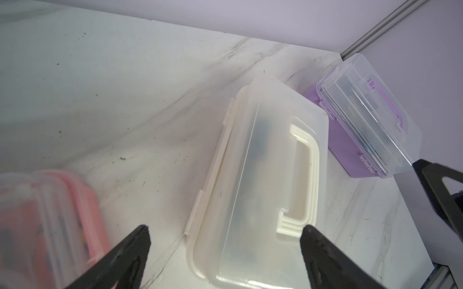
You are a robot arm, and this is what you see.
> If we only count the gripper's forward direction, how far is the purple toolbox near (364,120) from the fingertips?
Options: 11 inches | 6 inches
11 inches
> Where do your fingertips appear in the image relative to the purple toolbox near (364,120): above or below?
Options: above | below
below
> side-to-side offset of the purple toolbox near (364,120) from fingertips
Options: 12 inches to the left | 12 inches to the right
12 inches to the right
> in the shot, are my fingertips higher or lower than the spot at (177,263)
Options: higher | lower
higher
